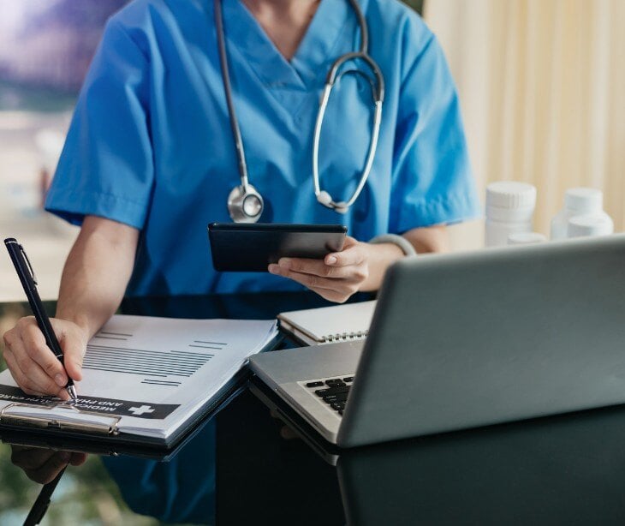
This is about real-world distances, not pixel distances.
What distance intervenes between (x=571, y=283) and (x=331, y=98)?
75cm

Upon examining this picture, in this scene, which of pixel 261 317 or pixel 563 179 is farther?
pixel 563 179

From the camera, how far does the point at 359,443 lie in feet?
2.15

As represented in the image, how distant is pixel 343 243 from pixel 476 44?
134cm

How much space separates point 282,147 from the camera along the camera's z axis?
4.16 ft

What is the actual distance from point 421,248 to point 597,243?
731mm

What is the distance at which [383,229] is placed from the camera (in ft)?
4.39

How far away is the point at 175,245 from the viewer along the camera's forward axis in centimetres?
128

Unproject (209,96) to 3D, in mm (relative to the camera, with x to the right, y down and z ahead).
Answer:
(-149, -240, 1250)

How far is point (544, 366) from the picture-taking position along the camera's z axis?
2.15 ft

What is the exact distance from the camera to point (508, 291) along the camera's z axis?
590mm

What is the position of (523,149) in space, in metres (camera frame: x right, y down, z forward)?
(0.53, -0.29, 2.18)

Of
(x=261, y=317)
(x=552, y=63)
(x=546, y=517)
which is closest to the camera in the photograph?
(x=546, y=517)

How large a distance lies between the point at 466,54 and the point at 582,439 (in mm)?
1611

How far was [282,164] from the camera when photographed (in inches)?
49.4

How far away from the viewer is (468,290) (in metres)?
0.58

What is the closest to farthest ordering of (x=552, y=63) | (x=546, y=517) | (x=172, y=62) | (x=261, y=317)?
(x=546, y=517) → (x=261, y=317) → (x=172, y=62) → (x=552, y=63)

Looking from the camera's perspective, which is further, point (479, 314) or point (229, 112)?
point (229, 112)

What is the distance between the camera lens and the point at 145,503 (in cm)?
62

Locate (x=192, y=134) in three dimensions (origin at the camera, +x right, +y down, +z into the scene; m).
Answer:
(-0.17, -0.18, 1.24)

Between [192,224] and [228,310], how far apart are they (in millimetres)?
209

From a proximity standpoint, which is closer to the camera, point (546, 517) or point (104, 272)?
point (546, 517)

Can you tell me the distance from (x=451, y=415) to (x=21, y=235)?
1.79m
